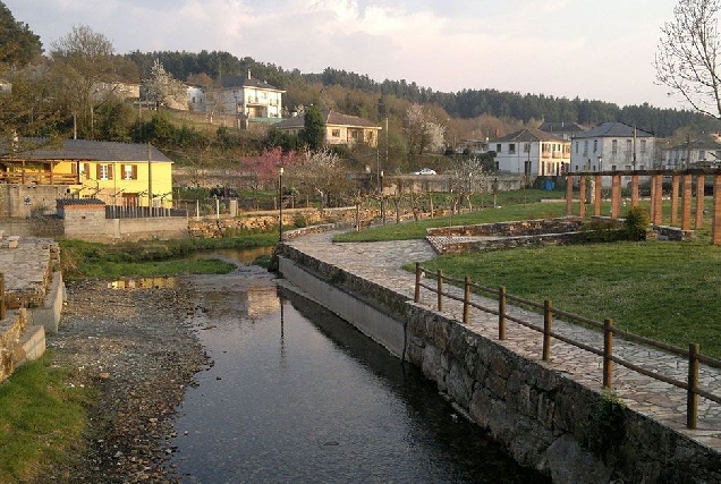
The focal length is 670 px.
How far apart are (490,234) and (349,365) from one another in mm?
16943

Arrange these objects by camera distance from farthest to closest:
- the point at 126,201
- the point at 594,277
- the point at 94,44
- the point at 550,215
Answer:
the point at 94,44 > the point at 126,201 > the point at 550,215 > the point at 594,277

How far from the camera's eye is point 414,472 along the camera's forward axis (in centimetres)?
1048

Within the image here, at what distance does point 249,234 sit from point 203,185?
1493 cm

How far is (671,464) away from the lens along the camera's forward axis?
23.9ft

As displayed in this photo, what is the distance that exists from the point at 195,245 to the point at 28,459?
1161 inches

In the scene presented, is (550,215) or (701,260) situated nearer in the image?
(701,260)

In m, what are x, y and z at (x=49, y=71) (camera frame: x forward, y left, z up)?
(54.75, 25.54, 13.95)

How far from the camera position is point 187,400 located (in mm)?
13484

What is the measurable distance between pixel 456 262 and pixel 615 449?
1407 cm

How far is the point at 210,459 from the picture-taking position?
1082 cm

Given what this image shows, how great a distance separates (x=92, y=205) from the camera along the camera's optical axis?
35.3 meters

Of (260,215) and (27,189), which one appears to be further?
(260,215)

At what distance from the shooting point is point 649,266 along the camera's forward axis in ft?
58.9

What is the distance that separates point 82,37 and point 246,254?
34.0 metres

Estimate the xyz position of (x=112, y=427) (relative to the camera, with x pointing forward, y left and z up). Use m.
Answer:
(11.50, 4.27, -3.20)

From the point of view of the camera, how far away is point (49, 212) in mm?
37688

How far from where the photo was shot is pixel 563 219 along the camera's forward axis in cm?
3191

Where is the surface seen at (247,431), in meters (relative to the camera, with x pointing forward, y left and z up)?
(12.00, 2.03, -3.40)

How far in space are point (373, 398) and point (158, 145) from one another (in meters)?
54.7

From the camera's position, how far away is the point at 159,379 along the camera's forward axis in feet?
47.6

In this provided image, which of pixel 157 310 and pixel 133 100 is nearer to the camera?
pixel 157 310

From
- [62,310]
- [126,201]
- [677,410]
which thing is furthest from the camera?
[126,201]
